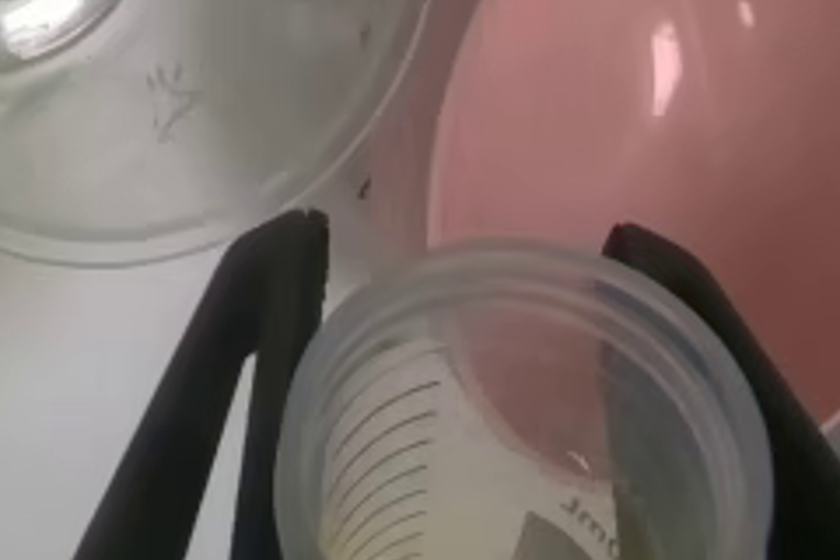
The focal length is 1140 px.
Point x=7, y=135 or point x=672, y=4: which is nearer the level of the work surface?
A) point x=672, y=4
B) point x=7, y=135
B
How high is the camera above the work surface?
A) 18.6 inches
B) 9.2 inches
B
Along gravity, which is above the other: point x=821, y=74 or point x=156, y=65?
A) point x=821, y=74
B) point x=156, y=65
A
